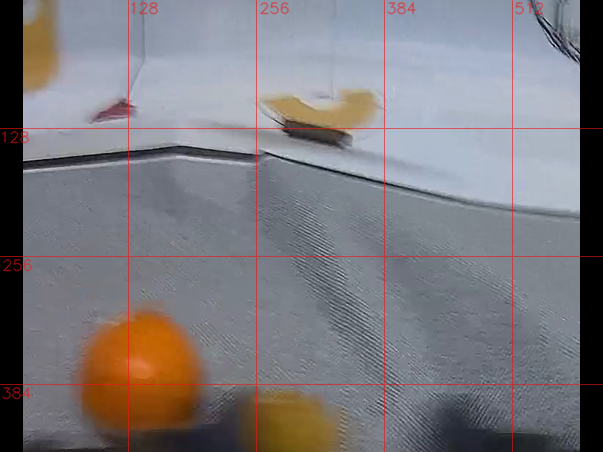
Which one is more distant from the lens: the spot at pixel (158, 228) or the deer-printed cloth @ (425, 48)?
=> The deer-printed cloth @ (425, 48).
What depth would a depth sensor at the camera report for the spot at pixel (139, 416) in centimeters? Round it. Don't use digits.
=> Twelve centimetres.
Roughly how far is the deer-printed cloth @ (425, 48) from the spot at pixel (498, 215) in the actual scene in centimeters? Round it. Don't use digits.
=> Fifteen centimetres.
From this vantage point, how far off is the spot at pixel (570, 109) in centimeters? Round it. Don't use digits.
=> Thirty-two centimetres.
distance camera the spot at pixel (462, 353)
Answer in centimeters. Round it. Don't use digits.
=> Seventeen centimetres.
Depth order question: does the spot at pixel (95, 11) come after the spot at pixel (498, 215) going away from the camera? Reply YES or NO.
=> YES.
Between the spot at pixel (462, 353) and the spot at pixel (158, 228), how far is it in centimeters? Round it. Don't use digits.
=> Thirteen centimetres.
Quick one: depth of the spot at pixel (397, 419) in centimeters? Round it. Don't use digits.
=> Fifteen centimetres.
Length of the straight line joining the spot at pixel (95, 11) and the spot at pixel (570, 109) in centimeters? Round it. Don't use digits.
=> Thirty-three centimetres.
